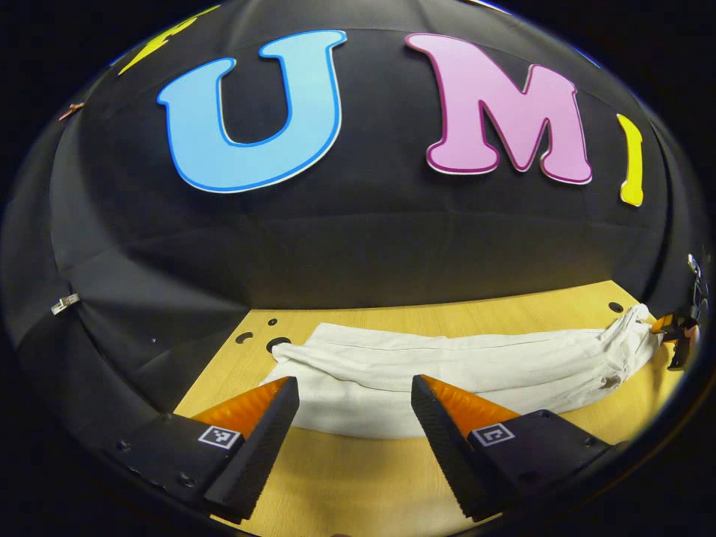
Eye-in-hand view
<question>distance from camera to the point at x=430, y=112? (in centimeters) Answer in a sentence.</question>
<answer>The camera sees the point at x=430, y=112 at a depth of 22.5 centimetres.</answer>
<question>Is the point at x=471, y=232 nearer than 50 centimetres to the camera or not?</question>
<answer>Yes</answer>
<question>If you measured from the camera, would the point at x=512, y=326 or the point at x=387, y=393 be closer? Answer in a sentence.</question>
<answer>Looking at the point at x=512, y=326 and the point at x=387, y=393, the camera sits closer to the point at x=387, y=393.</answer>
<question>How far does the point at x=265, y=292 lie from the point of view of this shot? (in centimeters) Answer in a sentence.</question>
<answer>The distance from the camera to the point at x=265, y=292 comes out to 46.2 centimetres.</answer>
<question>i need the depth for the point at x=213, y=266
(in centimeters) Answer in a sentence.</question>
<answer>Relative to the camera, the point at x=213, y=266 sits at a depth of 40.6 centimetres.</answer>
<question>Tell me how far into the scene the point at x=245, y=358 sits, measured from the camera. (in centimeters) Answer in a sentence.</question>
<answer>Measured from the camera, the point at x=245, y=358 is 38.4 centimetres away.</answer>
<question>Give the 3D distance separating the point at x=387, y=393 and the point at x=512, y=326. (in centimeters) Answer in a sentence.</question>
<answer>Taking depth into account, the point at x=387, y=393 and the point at x=512, y=326 are 27.2 centimetres apart.</answer>
